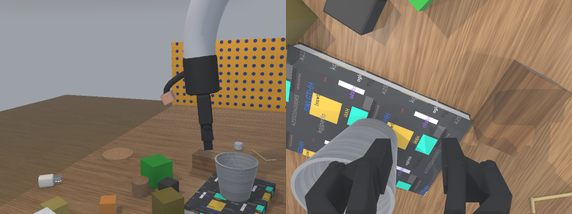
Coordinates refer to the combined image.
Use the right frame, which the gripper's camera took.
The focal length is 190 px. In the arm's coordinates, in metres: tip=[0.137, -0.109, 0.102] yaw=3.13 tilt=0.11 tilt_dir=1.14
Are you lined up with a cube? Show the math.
Cube: pixel (355, 13)
Going straight down, the gripper lands at: (426, 92)
Error right in the picture ≈ -0.051 m
Error up in the picture ≈ 0.079 m
Picture right, in the arm's axes = (cos(yaw), sin(yaw)) = (cos(3.13), sin(3.13)) = (-1.000, 0.012)
Picture up, in the arm's axes = (-sin(yaw), cos(yaw)) = (-0.012, -1.000)
Move = error right × picture right + error up × picture up = -0.051 × (-1.000, 0.012) + 0.079 × (-0.012, -1.000) = (0.050, -0.080) m
Target = tip + move = (0.137, -0.109) + (0.050, -0.080) = (0.187, -0.189) m
Distance to move = √(0.050² + (-0.080)²) = 0.094 m
Lined up (within 0.02 m)? 0.094 ≥ 0.02, so no
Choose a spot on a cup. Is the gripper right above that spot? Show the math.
Cup: pixel (348, 152)
Going straight down, the gripper lands at: (426, 92)
Error right in the picture ≈ -0.054 m
Error up in the picture ≈ -0.014 m
Picture right, in the arm's axes = (cos(yaw), sin(yaw)) = (cos(3.13), sin(3.13)) = (-1.000, 0.012)
Picture up, in the arm's axes = (-sin(yaw), cos(yaw)) = (-0.012, -1.000)
Move = error right × picture right + error up × picture up = -0.054 × (-1.000, 0.012) + (-0.014) × (-0.012, -1.000) = (0.054, 0.013) m
Target = tip + move = (0.137, -0.109) + (0.054, 0.013) = (0.191, -0.096) m
Distance to move = √(0.054² + 0.013²) = 0.056 m
Lined up (within 0.02 m)? 0.056 ≥ 0.02, so no
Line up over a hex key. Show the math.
Hex key: pixel (547, 198)
Going straight down, the gripper lands at: (426, 92)
Error right in the picture ≈ 0.168 m
Error up in the picture ≈ -0.157 m
Picture right, in the arm's axes = (cos(yaw), sin(yaw)) = (cos(3.13), sin(3.13)) = (-1.000, 0.012)
Picture up, in the arm's axes = (-sin(yaw), cos(yaw)) = (-0.012, -1.000)
Move = error right × picture right + error up × picture up = 0.168 × (-1.000, 0.012) + (-0.157) × (-0.012, -1.000) = (-0.166, 0.159) m
Target = tip + move = (0.137, -0.109) + (-0.166, 0.159) = (-0.029, 0.050) m
Distance to move = √((-0.166)² + 0.159²) = 0.230 m
Lined up before the move (within 0.02 m)? 0.230 ≥ 0.02, so no
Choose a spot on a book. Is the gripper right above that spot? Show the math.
Book: pixel (364, 94)
Going straight down, the gripper lands at: (426, 92)
Error right in the picture ≈ -0.062 m
Error up in the picture ≈ 0.004 m
Picture right, in the arm's axes = (cos(yaw), sin(yaw)) = (cos(3.13), sin(3.13)) = (-1.000, 0.012)
Picture up, in the arm's axes = (-sin(yaw), cos(yaw)) = (-0.012, -1.000)
Move = error right × picture right + error up × picture up = -0.062 × (-1.000, 0.012) + 0.004 × (-0.012, -1.000) = (0.062, -0.005) m
Target = tip + move = (0.137, -0.109) + (0.062, -0.005) = (0.199, -0.114) m
Distance to move = √(0.062² + (-0.005)²) = 0.062 m
Lined up (within 0.02 m)? 0.062 ≥ 0.02, so no
